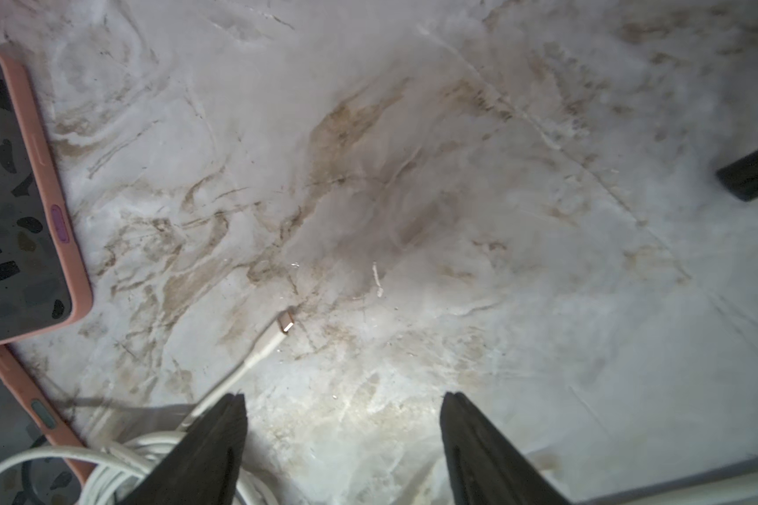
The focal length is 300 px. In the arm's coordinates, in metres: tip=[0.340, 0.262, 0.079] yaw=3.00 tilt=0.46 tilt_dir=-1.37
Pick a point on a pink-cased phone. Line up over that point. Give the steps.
Pink-cased phone: at (18, 264)
Spot straight below the gripper: (366, 338)
Error right in the image ≈ -0.201 m
Error up in the image ≈ 0.034 m
Image right, in the arm's axes = (cos(yaw), sin(yaw)) = (cos(3.00), sin(3.00)) = (-0.990, 0.141)
Image up, in the arm's axes = (-sin(yaw), cos(yaw)) = (-0.141, -0.990)
Move = error right · image right + error up · image up = -0.201 · (-0.990, 0.141) + 0.034 · (-0.141, -0.990) = (0.194, -0.062) m
Goal = tip + move = (0.340, 0.262) + (0.194, -0.062) = (0.534, 0.200) m
Distance to move = √(0.194² + (-0.062)²) = 0.204 m
Lined up before moving (within 0.02 m)? 0.204 ≥ 0.02, so no
